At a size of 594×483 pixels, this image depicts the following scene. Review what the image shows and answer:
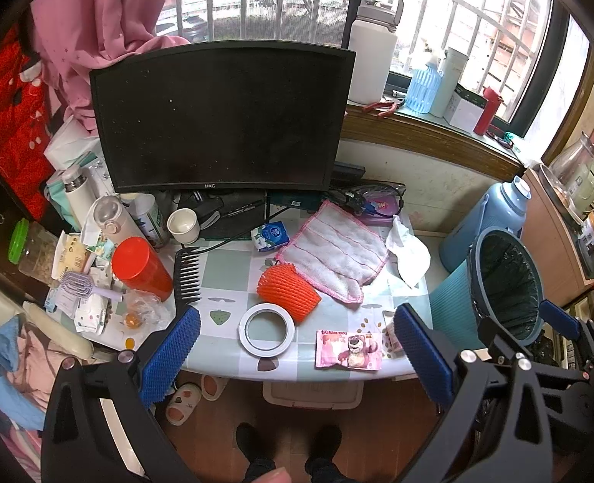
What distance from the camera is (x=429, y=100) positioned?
443mm

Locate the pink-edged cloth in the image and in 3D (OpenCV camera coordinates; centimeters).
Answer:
(335, 255), at (8.5, 3.1, 52.1)

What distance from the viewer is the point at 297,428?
2.842 ft

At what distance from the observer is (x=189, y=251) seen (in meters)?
0.500

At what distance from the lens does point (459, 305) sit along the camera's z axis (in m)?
0.388

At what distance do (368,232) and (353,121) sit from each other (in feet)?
0.874

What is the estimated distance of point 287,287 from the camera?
1.416 ft

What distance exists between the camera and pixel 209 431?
801mm

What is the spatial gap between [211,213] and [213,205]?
2.4cm

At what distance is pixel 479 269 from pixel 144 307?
615mm

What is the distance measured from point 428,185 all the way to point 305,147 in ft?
1.407

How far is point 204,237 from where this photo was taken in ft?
1.692

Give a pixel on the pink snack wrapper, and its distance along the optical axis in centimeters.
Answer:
(349, 350), 40.2 centimeters

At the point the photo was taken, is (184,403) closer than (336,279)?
No

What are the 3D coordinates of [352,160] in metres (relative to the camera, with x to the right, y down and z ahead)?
(0.144, -0.210, 0.577)

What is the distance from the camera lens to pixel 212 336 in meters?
0.409

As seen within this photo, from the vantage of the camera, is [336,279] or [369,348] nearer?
[369,348]

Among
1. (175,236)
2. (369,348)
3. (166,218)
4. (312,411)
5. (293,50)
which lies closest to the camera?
(293,50)

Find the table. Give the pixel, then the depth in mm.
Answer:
(229, 266), 493 mm

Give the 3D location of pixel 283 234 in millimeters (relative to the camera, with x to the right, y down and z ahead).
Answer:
(-30, -16, 522)

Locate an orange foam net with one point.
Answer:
(288, 292)
